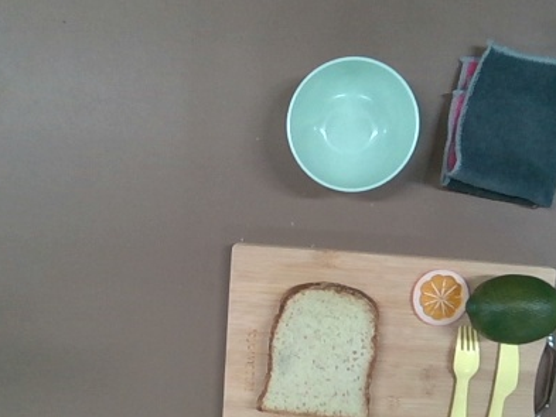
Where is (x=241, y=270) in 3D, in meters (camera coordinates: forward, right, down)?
(0.556, -0.037, 0.064)

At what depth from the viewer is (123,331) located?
1.902 feet

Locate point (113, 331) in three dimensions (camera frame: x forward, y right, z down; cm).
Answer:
(58.0, -17.7, 13.3)

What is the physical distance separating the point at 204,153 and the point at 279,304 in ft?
0.564

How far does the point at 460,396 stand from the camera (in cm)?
54.7

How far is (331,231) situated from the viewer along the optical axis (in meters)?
0.563

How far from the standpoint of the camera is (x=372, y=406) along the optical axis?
55.7 centimetres

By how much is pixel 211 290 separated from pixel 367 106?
24.3cm

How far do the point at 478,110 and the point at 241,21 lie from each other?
0.807 ft

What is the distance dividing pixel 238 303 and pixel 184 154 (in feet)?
0.529

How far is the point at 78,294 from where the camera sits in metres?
0.580

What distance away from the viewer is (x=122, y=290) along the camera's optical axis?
577 mm

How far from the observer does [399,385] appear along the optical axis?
55.4 centimetres

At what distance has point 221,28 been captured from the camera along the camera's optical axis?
21.96 inches

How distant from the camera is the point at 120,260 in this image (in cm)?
57.5

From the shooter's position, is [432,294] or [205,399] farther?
[205,399]

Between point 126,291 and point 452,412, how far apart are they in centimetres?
36.5

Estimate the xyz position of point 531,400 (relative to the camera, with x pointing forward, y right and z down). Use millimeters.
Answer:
(548, 264, 200)

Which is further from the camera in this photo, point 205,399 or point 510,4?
point 205,399

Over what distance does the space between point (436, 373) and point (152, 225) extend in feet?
1.092
